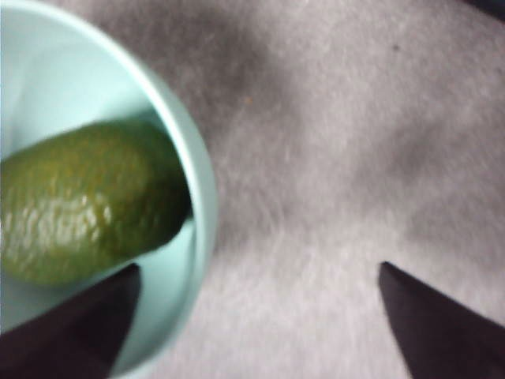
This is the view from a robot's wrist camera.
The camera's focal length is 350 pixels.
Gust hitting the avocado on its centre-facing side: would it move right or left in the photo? Left
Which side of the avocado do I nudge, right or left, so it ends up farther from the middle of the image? Right
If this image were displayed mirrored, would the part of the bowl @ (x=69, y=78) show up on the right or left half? Right
